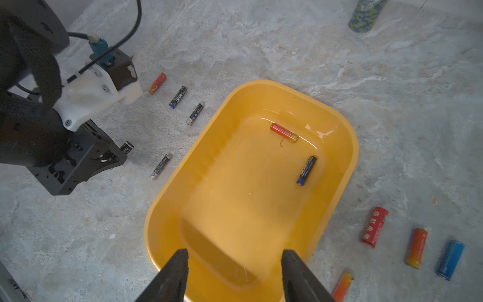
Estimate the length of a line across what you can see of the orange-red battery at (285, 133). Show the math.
Physical span: about 4.5 cm
Edge pixels: (270, 125), (297, 140)
Span in pixels = sqrt((297 - 270)^2 + (140 - 125)^2) = 31 px
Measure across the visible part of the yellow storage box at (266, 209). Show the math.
Physical span: about 17.1 cm
Edge pixels: (184, 158), (318, 242)
Span in pixels = sqrt((318 - 184)^2 + (242 - 158)^2) = 158 px
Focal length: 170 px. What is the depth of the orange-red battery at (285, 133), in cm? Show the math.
Distance from the camera = focal length * physical span / span in pixels = 170 * 4.5 / 31 = 24.7 cm
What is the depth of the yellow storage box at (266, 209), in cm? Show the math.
Distance from the camera = focal length * physical span / span in pixels = 170 * 17.1 / 158 = 18.4 cm
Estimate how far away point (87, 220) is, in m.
0.279
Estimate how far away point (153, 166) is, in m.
0.290
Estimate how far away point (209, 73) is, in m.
0.332
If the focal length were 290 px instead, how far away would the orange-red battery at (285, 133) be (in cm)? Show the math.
Distance from the camera = focal length * physical span / span in pixels = 290 * 4.5 / 31 = 42.1 cm
